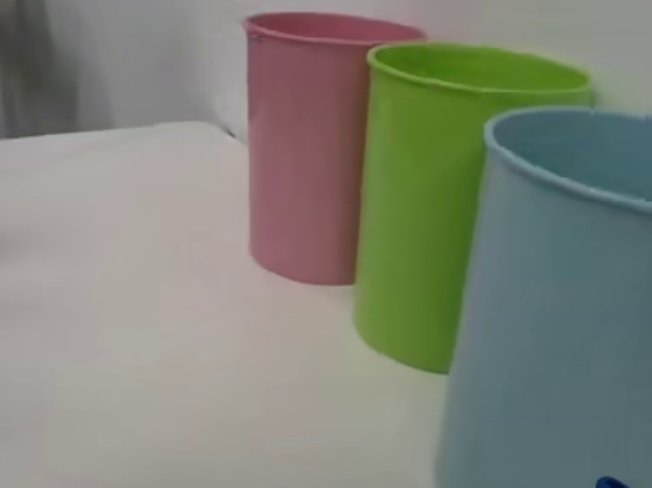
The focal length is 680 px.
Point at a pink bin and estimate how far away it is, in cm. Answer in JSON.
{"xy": [311, 149], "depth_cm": 57.2}
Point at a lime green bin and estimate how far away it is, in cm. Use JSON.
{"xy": [448, 209], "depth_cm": 46.1}
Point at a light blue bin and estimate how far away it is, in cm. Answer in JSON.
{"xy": [610, 345], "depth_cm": 29.1}
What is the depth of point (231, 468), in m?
0.426
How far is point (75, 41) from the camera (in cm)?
162.8
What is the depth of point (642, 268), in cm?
26.8
